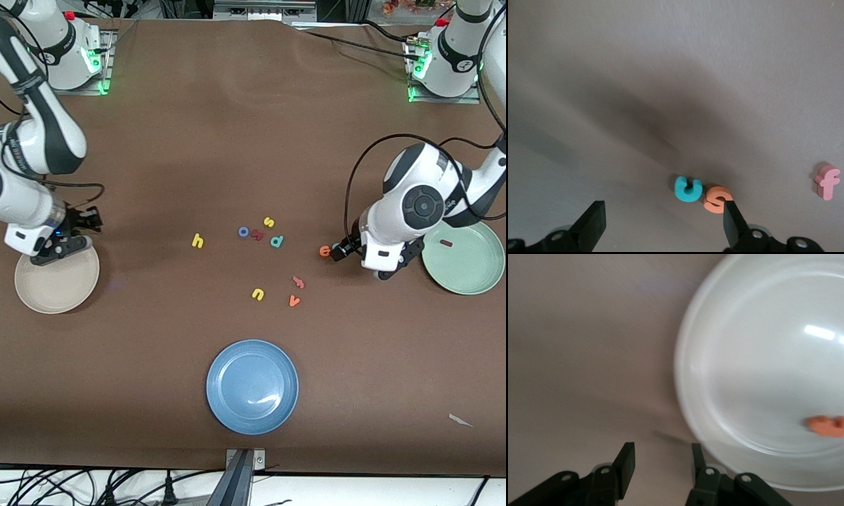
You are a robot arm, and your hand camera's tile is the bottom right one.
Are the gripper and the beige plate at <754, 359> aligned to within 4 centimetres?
No.
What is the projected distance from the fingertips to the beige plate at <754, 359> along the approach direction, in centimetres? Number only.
0.8
